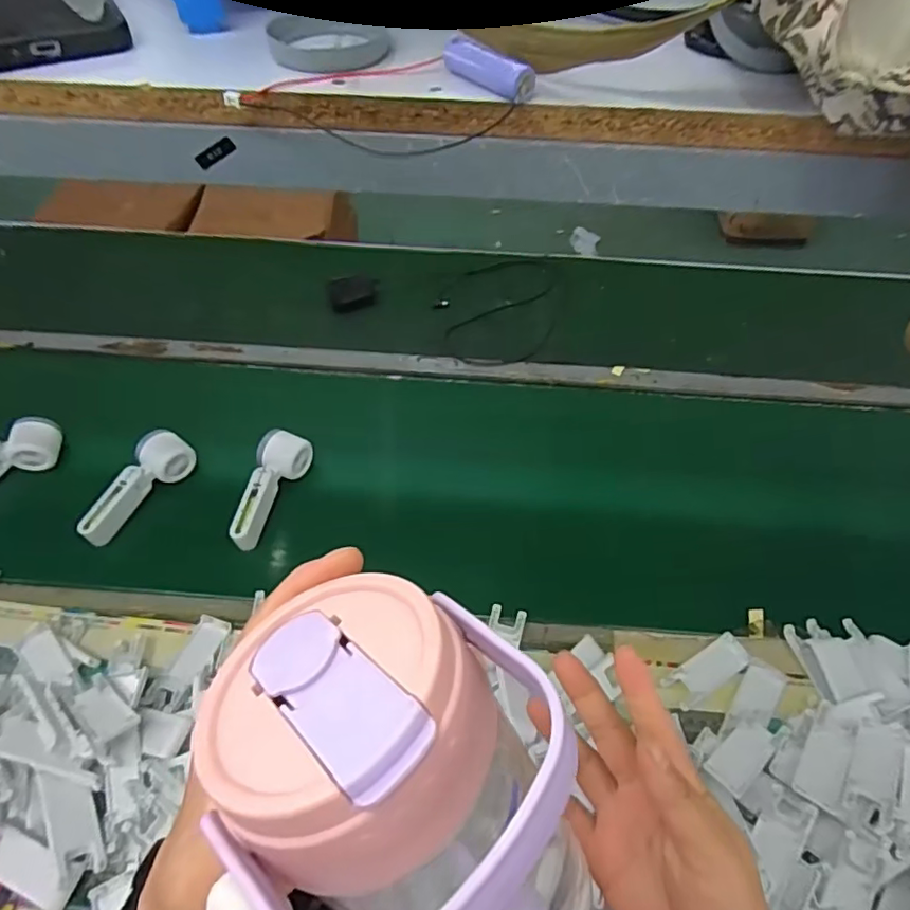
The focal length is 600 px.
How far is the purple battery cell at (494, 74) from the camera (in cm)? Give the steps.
Opposite edges: (444, 48), (533, 91)
Physical size ≈ 4.5 cm
Size in the image = √((533 − 444)² + (91 − 48)²) = 99 px
Distance from the camera = focal length × physical size ÷ size in the image = 600 × 4.5 ÷ 99 = 27.3 cm
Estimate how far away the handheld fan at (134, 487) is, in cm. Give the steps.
Opposite edges: (183, 439), (84, 539)
Physical size ≈ 18.6 cm
Size in the image = √((183 − 84)² + (539 − 439)²) = 141 px
Distance from the camera = focal length × physical size ÷ size in the image = 600 × 18.6 ÷ 141 = 79.1 cm
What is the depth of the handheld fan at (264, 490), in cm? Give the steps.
Opposite edges: (299, 436), (230, 539)
Physical size ≈ 16.3 cm
Size in the image = √((299 − 230)² + (539 − 436)²) = 124 px
Distance from the camera = focal length × physical size ÷ size in the image = 600 × 16.3 ÷ 124 = 78.9 cm
